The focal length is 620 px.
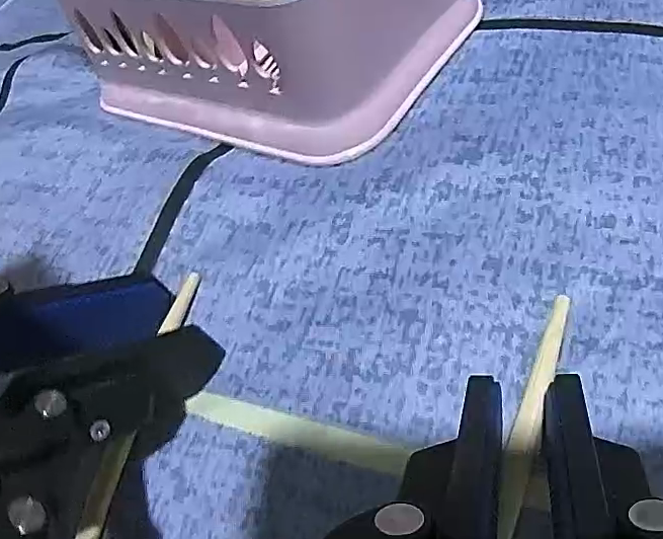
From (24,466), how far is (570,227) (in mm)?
132

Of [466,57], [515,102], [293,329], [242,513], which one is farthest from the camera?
[466,57]

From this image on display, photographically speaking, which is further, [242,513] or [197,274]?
[197,274]

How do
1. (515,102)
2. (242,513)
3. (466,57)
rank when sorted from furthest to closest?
(466,57), (515,102), (242,513)

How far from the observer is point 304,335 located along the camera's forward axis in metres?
0.150

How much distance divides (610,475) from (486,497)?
2.0 centimetres

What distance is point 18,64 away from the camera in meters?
0.304

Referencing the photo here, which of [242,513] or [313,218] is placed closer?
[242,513]

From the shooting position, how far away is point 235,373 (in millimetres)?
151

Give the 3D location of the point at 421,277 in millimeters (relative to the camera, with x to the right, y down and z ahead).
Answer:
(22, 2, 148)

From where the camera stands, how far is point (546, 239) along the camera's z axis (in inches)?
5.62

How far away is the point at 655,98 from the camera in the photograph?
15.7cm

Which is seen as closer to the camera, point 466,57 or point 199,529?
point 199,529

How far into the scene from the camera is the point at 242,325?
0.158 metres

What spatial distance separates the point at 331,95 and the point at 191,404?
3.58 inches

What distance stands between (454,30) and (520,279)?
0.103m

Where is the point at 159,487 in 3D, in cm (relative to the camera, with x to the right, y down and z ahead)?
(-4.4, 5.1, 14.0)

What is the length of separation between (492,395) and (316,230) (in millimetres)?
75

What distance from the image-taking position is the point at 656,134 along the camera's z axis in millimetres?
150

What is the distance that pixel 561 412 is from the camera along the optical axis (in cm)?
10.0

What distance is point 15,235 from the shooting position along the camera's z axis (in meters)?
0.217

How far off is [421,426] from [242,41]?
0.369 feet

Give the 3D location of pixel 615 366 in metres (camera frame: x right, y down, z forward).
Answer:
(0.058, 0.021, 0.119)
